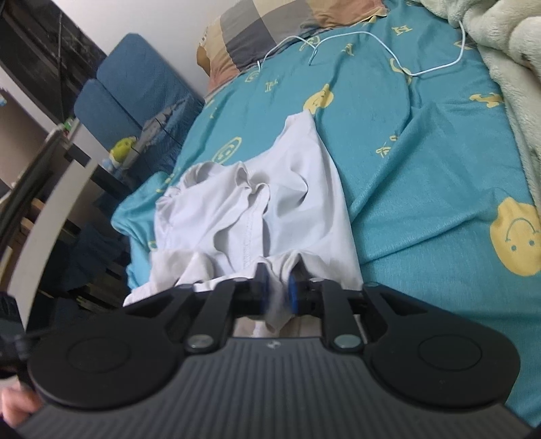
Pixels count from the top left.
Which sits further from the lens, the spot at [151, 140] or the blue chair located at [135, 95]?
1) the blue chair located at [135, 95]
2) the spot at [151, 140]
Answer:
1
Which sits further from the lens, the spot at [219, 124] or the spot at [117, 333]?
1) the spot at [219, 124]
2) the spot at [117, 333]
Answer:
1
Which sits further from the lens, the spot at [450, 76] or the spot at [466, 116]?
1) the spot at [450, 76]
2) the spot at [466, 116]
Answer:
1
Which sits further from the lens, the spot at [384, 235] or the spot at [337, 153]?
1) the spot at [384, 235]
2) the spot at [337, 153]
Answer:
2
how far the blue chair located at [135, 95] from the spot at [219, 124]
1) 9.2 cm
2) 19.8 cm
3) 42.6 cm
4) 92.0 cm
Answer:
4
